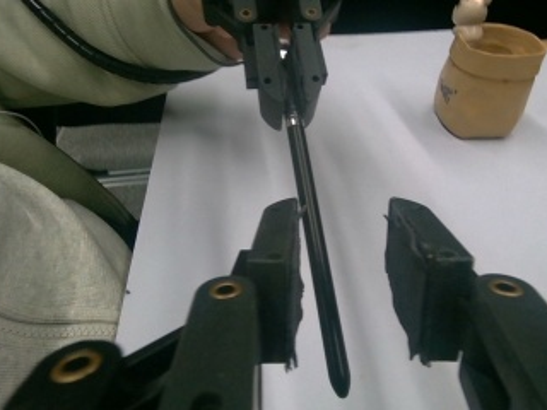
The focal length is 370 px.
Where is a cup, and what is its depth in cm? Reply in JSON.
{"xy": [488, 81], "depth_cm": 29.3}
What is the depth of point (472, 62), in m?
0.291
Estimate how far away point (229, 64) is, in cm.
28.5
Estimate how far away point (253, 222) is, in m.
0.252
